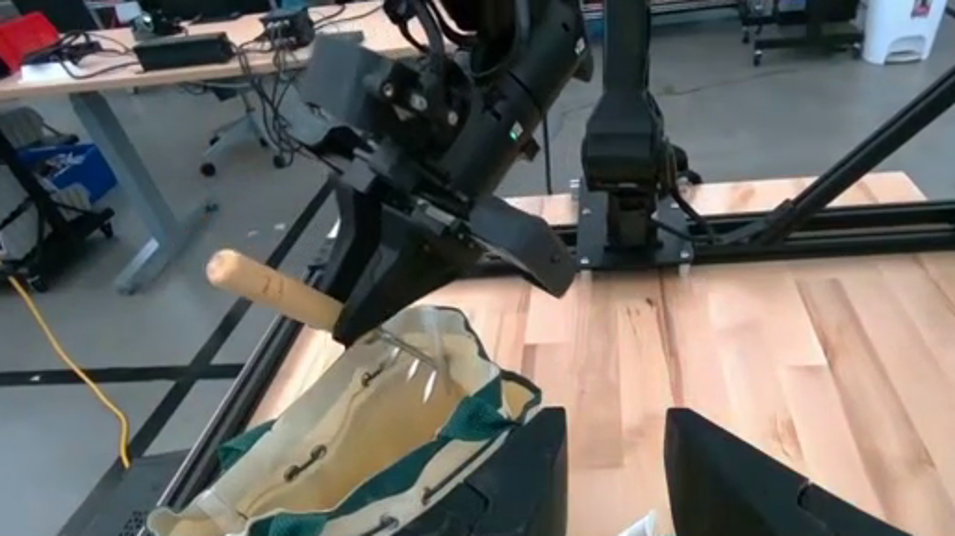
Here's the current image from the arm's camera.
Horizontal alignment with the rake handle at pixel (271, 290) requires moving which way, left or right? left
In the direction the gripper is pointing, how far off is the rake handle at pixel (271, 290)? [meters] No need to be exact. approx. 0.16 m
